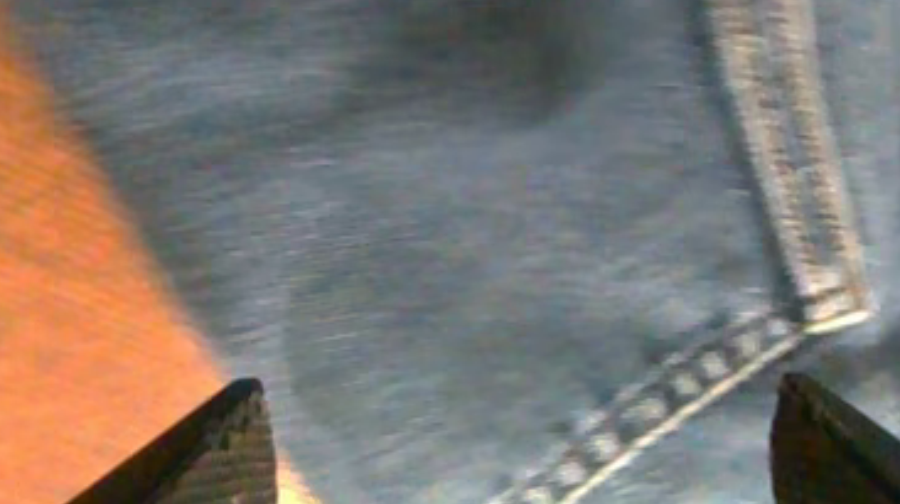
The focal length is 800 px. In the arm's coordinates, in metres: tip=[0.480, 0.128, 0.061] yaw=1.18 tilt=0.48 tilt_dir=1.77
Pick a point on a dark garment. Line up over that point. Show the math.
Dark garment: at (628, 33)
Going straight down, the gripper lands at: (379, 237)
Offset right in the picture ≈ 0.055 m
Offset up in the picture ≈ 0.040 m
Picture right, in the arm's axes = (cos(yaw), sin(yaw)) = (cos(1.18), sin(1.18)) = (0.381, 0.925)
Picture up, in the arm's axes = (-sin(yaw), cos(yaw)) = (-0.925, 0.381)
Move = offset right × picture right + offset up × picture up = 0.055 × (0.381, 0.925) + 0.040 × (-0.925, 0.381) = (-0.016, 0.066) m
Target = tip + move = (0.480, 0.128) + (-0.016, 0.066) = (0.464, 0.194) m
Distance to move = √((-0.016)² + 0.066²) = 0.068 m
Already lined up (within 0.02 m)? 0.068 ≥ 0.02, so no
